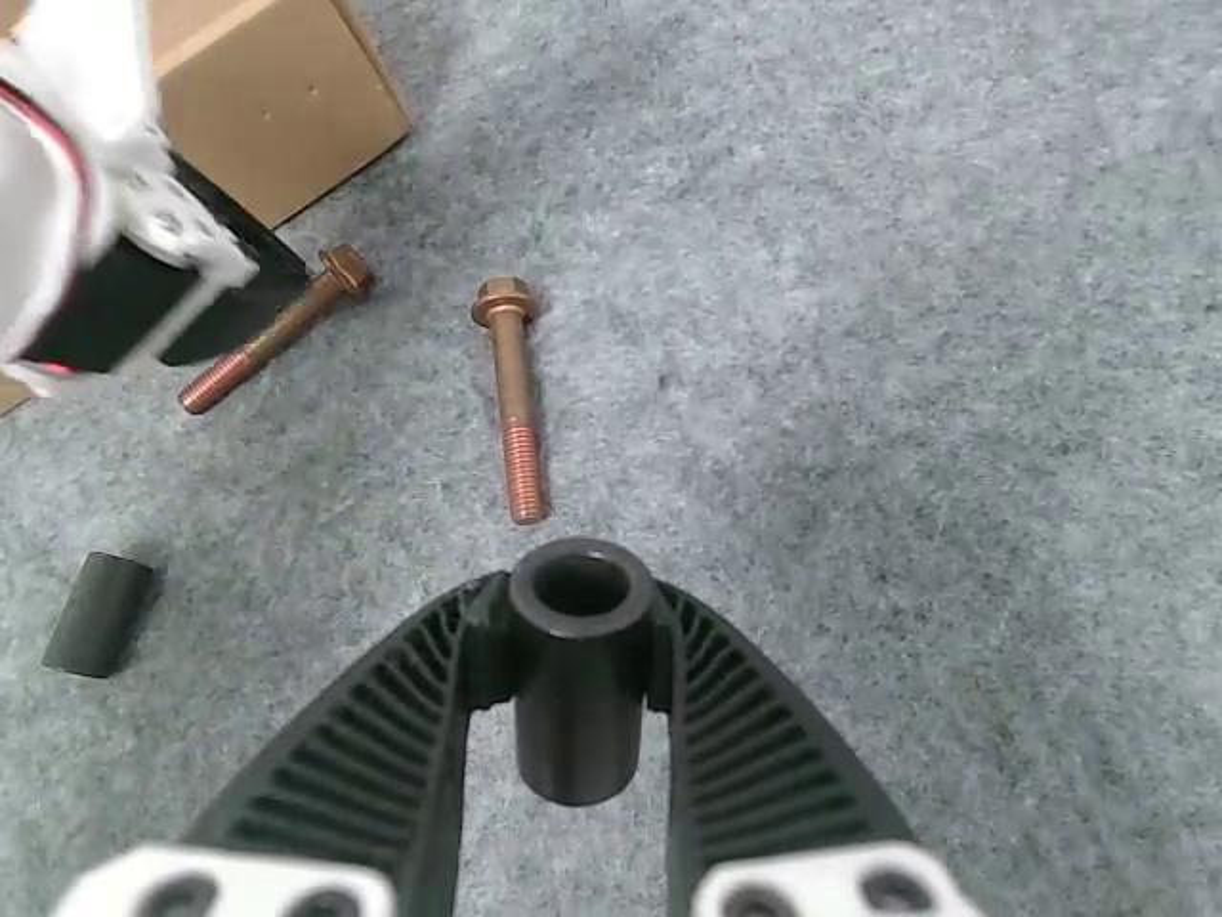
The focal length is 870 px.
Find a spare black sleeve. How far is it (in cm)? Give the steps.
Location: (102, 612)
Edge pixels: (77, 675), (127, 558)
Apparent size = sqrt((127 - 77)^2 + (675 - 558)^2) = 127 px
Actual size: about 3.4 cm
Depth = focal length * actual size / apparent size = 870 * 3.4 / 127 = 23.3 cm
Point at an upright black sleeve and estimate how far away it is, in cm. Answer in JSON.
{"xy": [577, 690], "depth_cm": 11.7}
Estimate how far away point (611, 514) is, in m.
0.236
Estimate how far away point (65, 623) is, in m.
0.242
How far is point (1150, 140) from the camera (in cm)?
24.2
